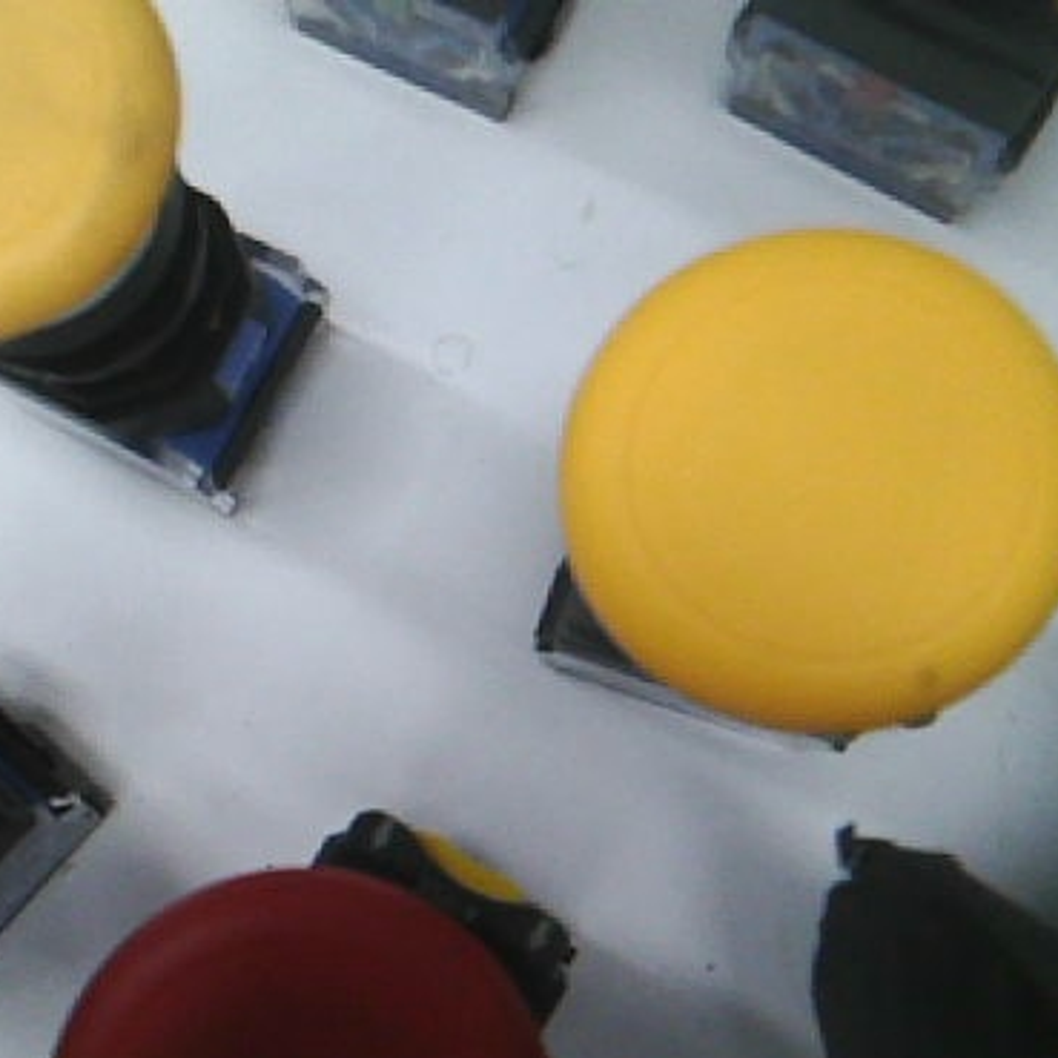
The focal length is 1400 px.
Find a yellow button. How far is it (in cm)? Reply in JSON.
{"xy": [824, 480], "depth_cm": 10.2}
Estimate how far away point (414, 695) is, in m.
0.179
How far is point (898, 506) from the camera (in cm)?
10.1
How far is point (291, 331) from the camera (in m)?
0.168
